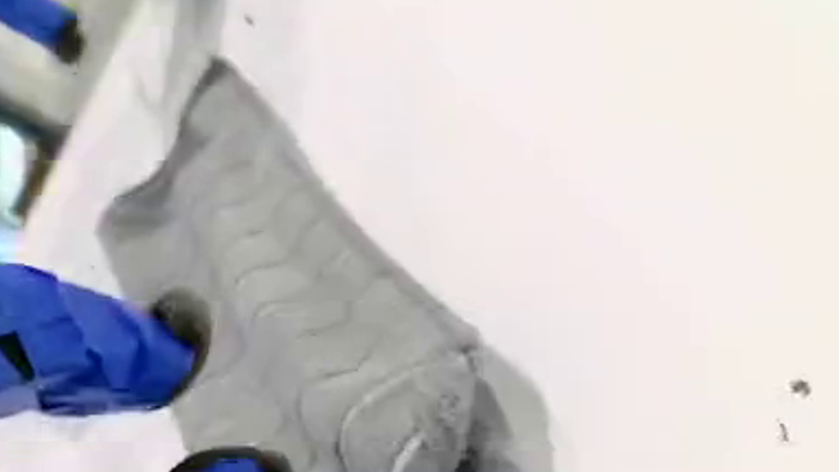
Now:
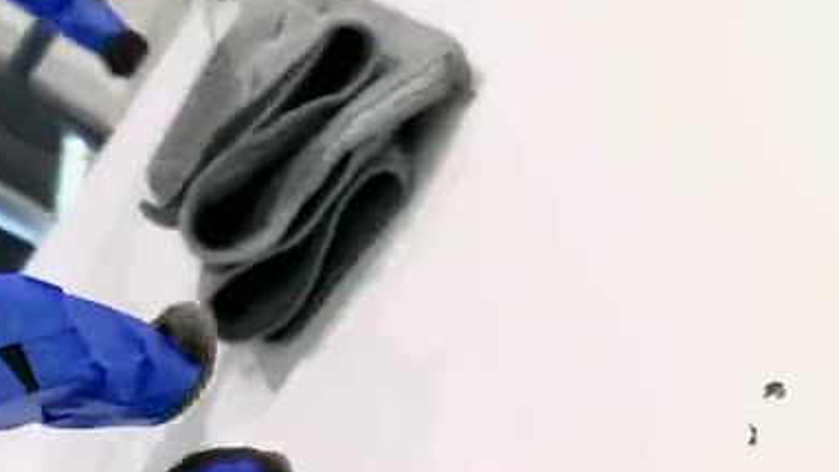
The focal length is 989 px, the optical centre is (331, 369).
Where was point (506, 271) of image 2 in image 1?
[509, 273]
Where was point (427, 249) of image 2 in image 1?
[423, 252]
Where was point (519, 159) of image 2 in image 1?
[509, 158]
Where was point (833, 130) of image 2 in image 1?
[831, 127]
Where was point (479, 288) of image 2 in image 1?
[483, 291]
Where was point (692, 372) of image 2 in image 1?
[714, 371]
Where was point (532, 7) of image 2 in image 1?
[504, 1]
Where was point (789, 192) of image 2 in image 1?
[793, 189]
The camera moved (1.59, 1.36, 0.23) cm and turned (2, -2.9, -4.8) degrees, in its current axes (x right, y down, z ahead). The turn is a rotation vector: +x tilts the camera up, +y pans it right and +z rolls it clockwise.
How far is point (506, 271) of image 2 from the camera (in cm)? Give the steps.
Same point in image 1: (509, 273)
Lens distortion: small
With the camera's turn undone = (509, 273) rotated by (-2, 2.9, 4.8) degrees = (567, 324)
Disparity in x = 567 - 506 = 61 px
Pixels from centre = 567 - 331 = 236 px
Depth = (focal length * move right - pixels from centre * move ahead) / disparity = (989 * 1.59 - 236 * 0.23) / 61 = (1572.51 - 54.28) / 61 = 1518.23 / 61 = 24.9 cm
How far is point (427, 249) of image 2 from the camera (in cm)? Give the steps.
Same point in image 1: (423, 252)
Lens distortion: small
With the camera's turn undone = (423, 252) rotated by (-2, 2.9, 4.8) degrees = (481, 296)
Disparity in x = 481 - 427 = 54 px
Pixels from centre = 481 - 331 = 150 px
Depth = (focal length * move right - pixels from centre * move ahead) / disparity = (989 * 1.59 - 150 * 0.23) / 54 = (1572.51 - 34.5) / 54 = 1538.01 / 54 = 28.5 cm
